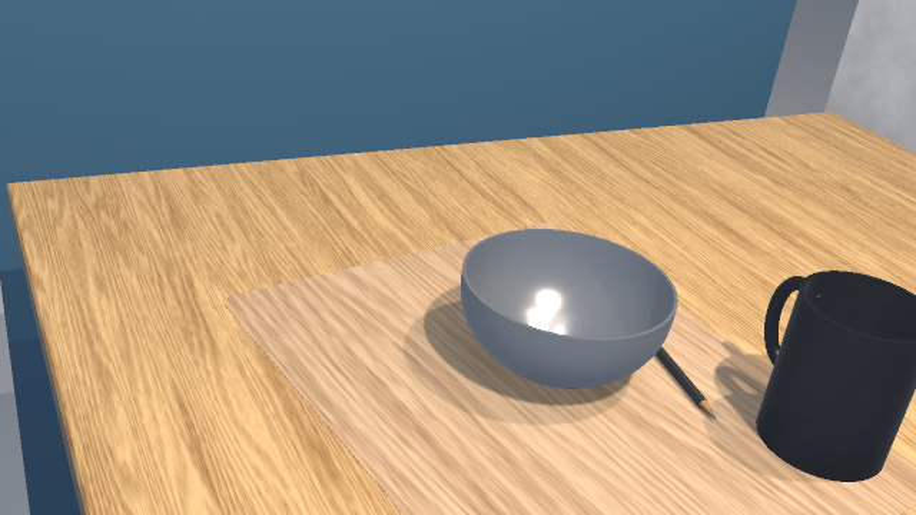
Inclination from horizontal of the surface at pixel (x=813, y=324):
90°
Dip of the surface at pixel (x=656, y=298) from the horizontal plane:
81°
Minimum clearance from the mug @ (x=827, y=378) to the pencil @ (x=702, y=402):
0.028m
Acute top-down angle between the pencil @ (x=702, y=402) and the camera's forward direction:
22°
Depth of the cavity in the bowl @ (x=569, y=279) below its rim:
0.065m
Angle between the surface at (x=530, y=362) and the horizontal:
71°
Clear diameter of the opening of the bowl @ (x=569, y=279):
0.144m
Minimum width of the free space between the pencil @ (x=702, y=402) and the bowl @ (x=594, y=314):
0.026m
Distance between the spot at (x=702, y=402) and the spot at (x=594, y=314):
0.107m
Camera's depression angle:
29°
